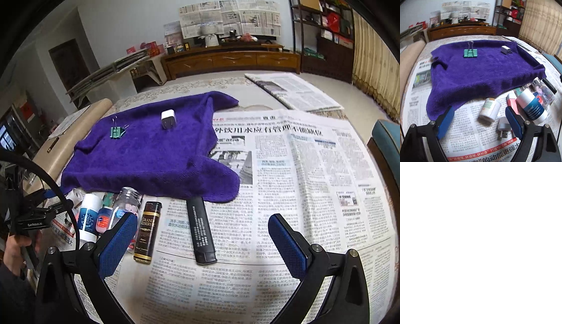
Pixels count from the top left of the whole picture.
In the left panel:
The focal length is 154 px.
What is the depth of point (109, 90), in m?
1.16
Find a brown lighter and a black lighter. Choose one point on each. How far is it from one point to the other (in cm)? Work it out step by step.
Brown lighter: at (148, 232), depth ~ 16.4 cm
Black lighter: at (201, 232), depth ~ 15.3 cm
Difference in the image plane ~ 6.4 cm
Depth difference = 16.4 - 15.3 = 1.1 cm
Straight-line distance = sqrt(difference in the image plane**2 + depth difference**2) = sqrt(6.4**2 + 1.1**2) = 6.5 cm
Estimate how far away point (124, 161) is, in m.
0.26
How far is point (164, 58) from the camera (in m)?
1.63
